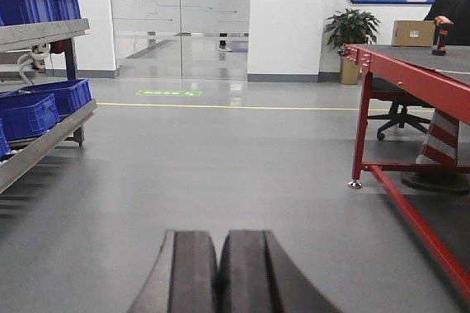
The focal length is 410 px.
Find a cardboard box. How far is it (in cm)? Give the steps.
Pixel: (415, 34)
Opposite edges: (393, 32), (433, 33)
Apparent size = √((433 - 393)² + (33 - 32)²) = 40 px
True size ≈ 24.9 cm
Depth = focal length × true size / apparent size = 410 × 24.9 / 40 = 255.2 cm
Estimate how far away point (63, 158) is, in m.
2.810
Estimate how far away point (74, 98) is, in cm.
257.4
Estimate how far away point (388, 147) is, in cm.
308.2
